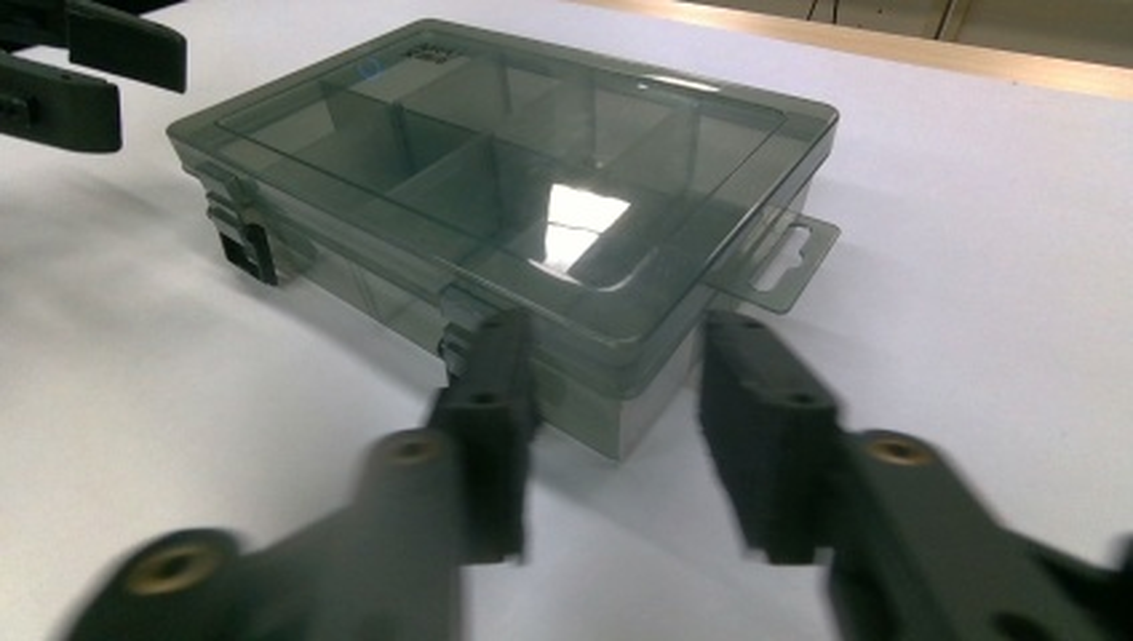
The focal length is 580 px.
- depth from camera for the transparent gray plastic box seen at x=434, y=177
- 18.1 centimeters
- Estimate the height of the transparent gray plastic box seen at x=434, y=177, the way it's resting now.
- 4.8 centimeters
